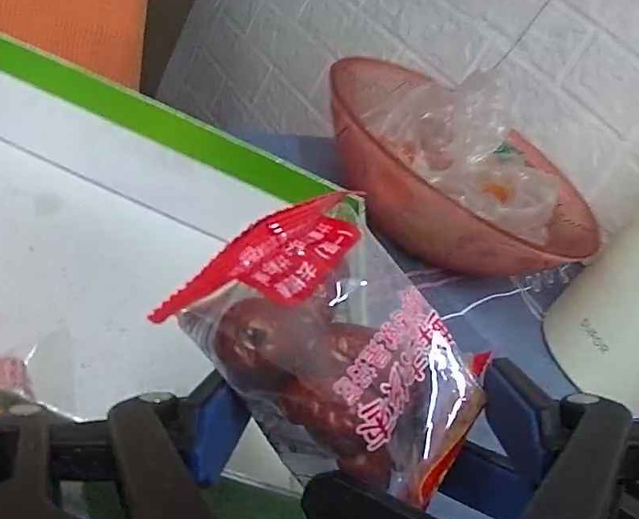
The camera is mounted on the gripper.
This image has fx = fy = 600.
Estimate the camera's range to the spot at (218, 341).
The camera is separated from the spot at (218, 341) by 0.13 metres.

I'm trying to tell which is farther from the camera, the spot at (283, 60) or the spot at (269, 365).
Between the spot at (283, 60) and the spot at (269, 365), the one lying at greater depth is the spot at (283, 60).

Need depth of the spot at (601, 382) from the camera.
From the viewpoint of this photo, the spot at (601, 382) is 0.41 metres away.

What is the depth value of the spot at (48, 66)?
The z-distance from the camera to the spot at (48, 66) is 0.30 metres.

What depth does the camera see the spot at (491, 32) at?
The camera is separated from the spot at (491, 32) by 0.59 metres.

